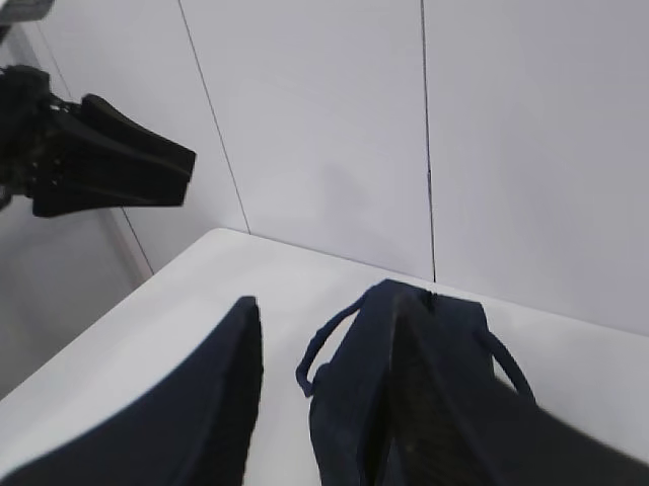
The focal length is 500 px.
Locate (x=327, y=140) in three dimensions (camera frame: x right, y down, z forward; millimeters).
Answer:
(0, -126, 743)

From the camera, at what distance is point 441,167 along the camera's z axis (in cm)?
65.3

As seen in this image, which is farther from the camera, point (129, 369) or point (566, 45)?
point (129, 369)

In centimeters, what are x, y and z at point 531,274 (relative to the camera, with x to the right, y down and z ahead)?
(27.4, 6.7, 66.9)

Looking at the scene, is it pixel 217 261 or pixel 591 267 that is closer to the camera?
pixel 591 267

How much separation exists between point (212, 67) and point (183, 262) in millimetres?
385

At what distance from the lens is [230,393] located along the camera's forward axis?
0.09 m

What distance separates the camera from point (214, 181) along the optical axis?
982 mm

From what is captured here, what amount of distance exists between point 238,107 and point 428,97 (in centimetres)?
34.1

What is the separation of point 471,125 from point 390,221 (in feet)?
0.71

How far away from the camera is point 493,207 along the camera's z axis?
2.107ft

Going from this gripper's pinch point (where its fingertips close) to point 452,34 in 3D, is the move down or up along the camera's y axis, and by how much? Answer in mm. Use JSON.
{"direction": "up", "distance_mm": 234}

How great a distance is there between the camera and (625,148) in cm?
51.4

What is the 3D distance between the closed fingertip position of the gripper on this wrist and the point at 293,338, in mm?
644

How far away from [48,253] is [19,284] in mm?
84

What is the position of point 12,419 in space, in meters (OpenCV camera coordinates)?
(-0.465, 0.289, 0.741)

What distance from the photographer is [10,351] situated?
1.11 m

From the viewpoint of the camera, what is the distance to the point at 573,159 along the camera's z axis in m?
0.55

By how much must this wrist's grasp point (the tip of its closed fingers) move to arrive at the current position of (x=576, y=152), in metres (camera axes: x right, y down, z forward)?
(0.272, -0.104, 0.423)

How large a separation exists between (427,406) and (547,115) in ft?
1.72

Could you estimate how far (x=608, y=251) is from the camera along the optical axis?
588 mm

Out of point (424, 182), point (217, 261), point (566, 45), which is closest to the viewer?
point (566, 45)

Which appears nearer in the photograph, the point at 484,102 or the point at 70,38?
the point at 484,102

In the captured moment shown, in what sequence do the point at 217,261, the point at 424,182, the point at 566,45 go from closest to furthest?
1. the point at 566,45
2. the point at 424,182
3. the point at 217,261

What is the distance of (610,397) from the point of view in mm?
561

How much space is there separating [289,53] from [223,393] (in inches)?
26.15

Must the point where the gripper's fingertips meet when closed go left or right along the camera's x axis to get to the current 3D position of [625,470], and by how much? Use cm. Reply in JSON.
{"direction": "right", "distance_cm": 3.5}
